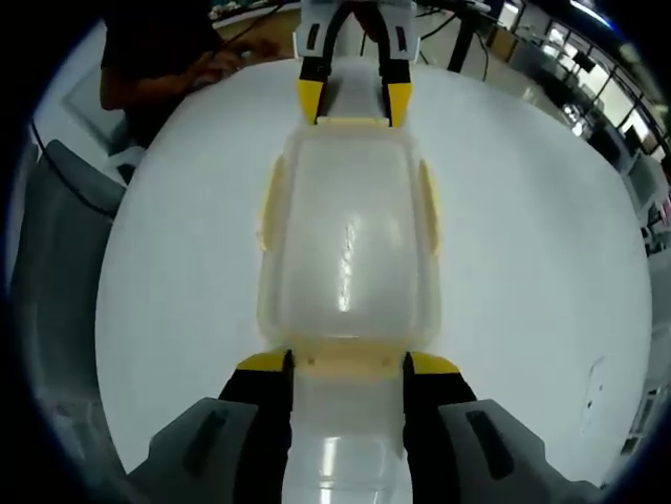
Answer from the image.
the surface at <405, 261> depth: 13.9 centimeters.
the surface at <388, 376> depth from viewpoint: 11.4 centimeters.
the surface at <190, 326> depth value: 12.5 centimeters.
